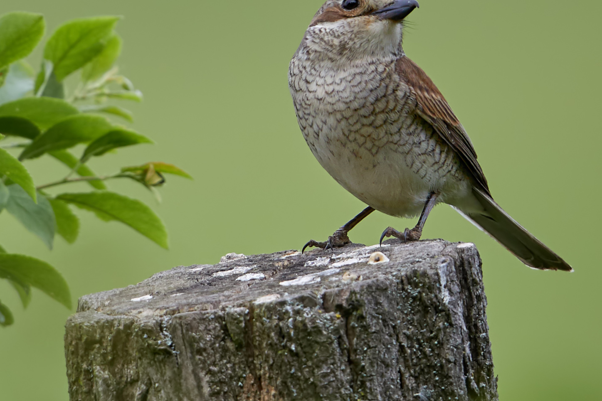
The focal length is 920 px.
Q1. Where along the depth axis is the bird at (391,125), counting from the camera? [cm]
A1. 43.0 cm

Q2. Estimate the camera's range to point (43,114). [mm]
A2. 423 mm

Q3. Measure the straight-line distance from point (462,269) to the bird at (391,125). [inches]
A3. 4.0 in

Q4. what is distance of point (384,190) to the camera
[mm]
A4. 449 mm

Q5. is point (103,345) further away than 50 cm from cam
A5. no

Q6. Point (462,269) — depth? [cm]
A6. 34.9 cm

